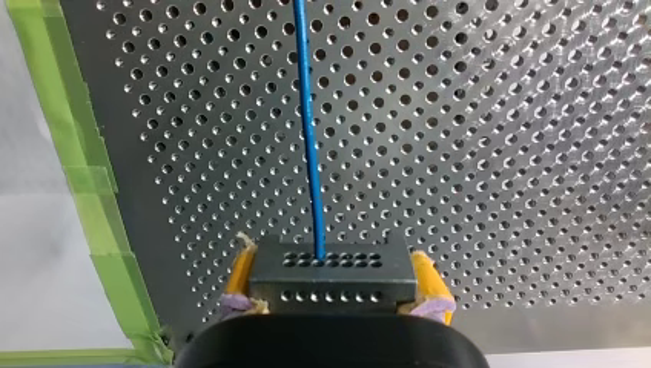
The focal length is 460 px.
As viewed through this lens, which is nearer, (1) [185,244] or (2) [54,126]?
(2) [54,126]

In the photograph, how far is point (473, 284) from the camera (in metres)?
0.434

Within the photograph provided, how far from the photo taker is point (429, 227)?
407 mm

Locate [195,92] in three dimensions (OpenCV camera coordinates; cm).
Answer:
(-10.3, -8.1, 36.1)

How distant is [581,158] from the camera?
367mm

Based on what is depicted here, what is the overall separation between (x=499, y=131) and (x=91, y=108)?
0.321 metres

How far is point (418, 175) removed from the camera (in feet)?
1.250

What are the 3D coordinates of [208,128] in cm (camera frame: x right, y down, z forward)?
(-9.5, -5.5, 37.0)

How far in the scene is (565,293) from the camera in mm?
437

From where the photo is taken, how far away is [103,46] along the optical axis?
1.125 ft

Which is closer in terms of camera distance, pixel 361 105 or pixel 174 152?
pixel 361 105

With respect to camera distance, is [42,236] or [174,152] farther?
[42,236]

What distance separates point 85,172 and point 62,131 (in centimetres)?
3.9

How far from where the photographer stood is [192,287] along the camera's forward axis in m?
0.453

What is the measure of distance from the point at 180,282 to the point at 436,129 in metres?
0.281

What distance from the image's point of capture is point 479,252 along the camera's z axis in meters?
0.415

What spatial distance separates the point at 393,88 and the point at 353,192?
9.3cm

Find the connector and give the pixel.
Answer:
(332, 279)
